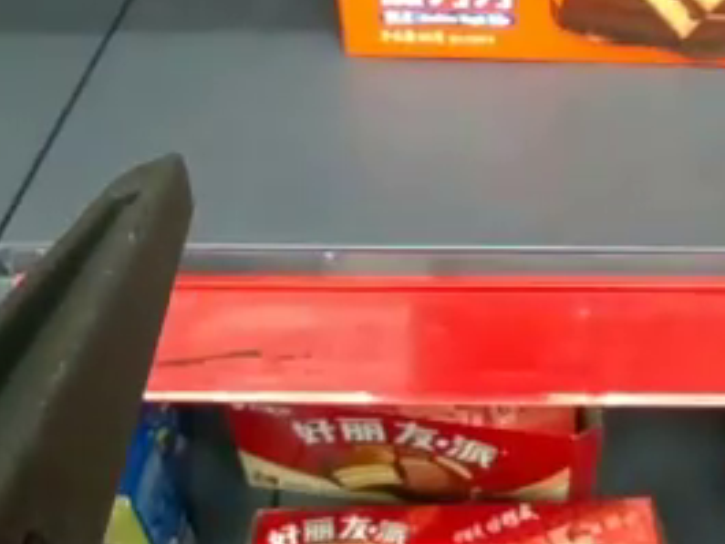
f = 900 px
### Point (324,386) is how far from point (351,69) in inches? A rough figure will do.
5

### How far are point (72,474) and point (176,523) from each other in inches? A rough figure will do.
22

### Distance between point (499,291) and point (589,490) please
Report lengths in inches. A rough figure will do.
16

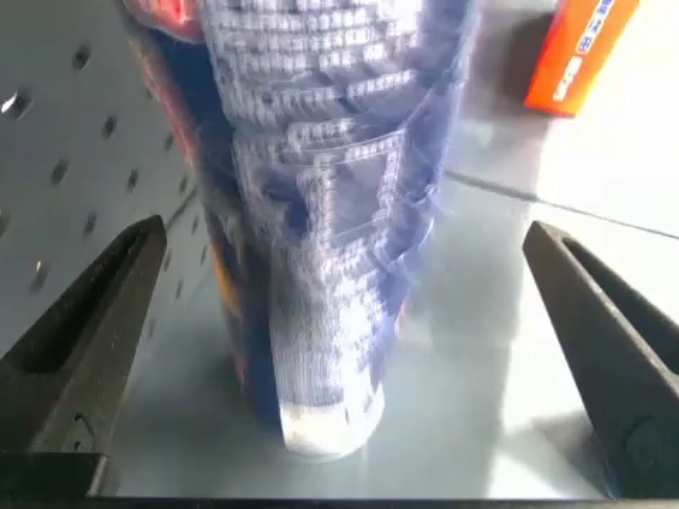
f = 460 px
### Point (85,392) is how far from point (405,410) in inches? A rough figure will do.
6

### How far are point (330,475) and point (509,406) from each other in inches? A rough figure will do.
3

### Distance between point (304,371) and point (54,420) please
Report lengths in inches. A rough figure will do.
3

